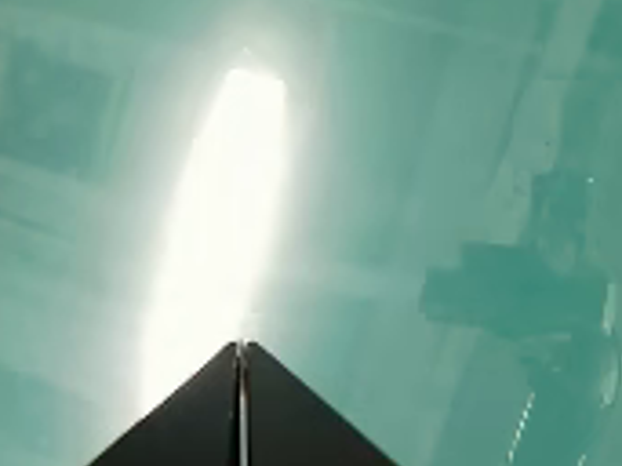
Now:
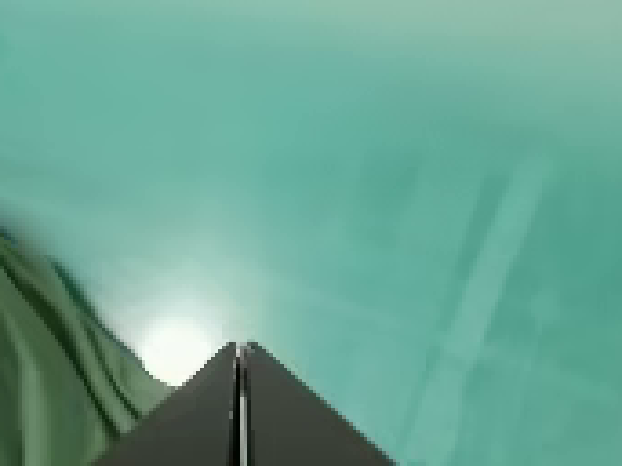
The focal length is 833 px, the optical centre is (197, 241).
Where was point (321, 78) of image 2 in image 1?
out of view
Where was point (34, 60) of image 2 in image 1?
out of view
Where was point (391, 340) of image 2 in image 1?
[420, 95]
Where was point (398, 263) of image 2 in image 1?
out of view
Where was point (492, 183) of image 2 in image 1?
out of view
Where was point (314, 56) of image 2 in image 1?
out of view
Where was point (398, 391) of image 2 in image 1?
[432, 165]
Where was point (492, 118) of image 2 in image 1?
out of view
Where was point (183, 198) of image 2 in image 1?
out of view
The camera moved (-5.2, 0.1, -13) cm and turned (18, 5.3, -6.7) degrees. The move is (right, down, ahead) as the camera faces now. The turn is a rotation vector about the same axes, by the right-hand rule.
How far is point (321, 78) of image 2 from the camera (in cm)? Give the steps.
Same point in image 1: out of view, so can't triangulate
Depth ≈ 53.2 cm
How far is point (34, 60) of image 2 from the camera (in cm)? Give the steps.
Same point in image 1: out of view, so can't triangulate
Depth ≈ 58.7 cm
